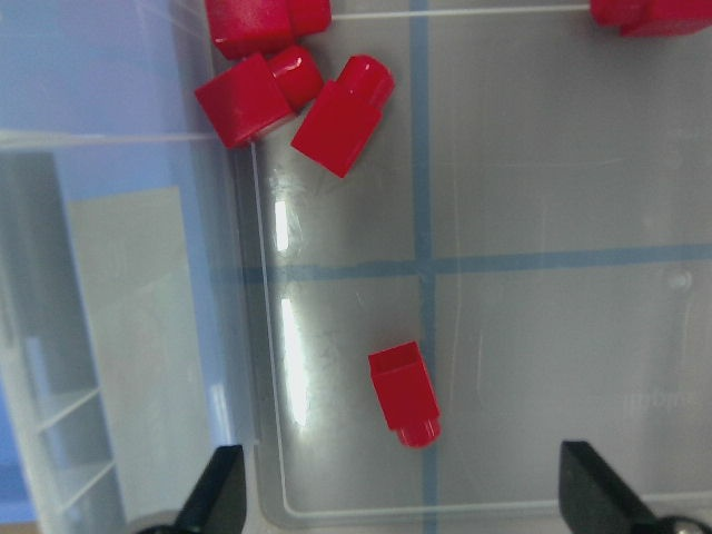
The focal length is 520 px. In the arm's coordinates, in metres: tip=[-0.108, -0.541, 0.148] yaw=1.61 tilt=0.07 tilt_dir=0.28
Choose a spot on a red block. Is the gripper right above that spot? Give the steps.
Red block: pixel (398, 373)
Where the gripper would land: (376, 317)
Offset right in the picture ≈ 0.010 m
Offset up in the picture ≈ -0.023 m
Picture right, in the arm's axes = (cos(yaw), sin(yaw)) = (cos(1.61), sin(1.61)) = (-0.039, 0.999)
Picture up, in the arm's axes = (-sin(yaw), cos(yaw)) = (-0.999, -0.039)
Move = offset right × picture right + offset up × picture up = 0.010 × (-0.039, 0.999) + (-0.023) × (-0.999, -0.039) = (0.023, 0.011) m
Goal = tip + move = (-0.108, -0.541) + (0.023, 0.011) = (-0.085, -0.530) m
Distance to move = √(0.023² + 0.011²) = 0.025 m
Lined up (within 0.02 m)? 0.025 ≥ 0.02, so no
